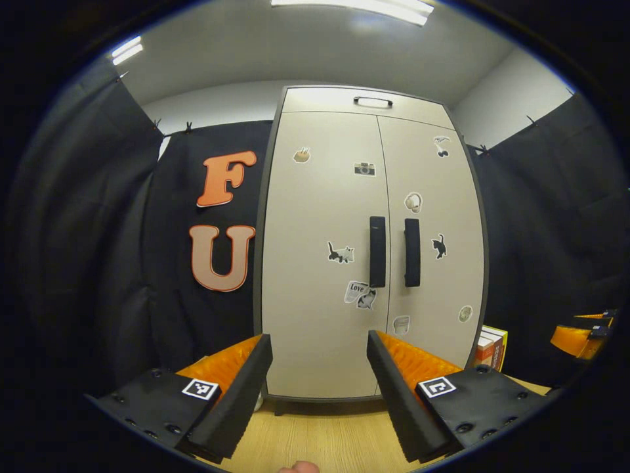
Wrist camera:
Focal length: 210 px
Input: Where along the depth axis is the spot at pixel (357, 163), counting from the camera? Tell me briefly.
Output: 0.444 m from the camera.
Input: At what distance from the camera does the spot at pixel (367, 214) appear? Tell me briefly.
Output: About 0.419 m from the camera.
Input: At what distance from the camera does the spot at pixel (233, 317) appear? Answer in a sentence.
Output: That's 0.808 m.
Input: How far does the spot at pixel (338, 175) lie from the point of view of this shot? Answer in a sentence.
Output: I'd say 0.440 m.
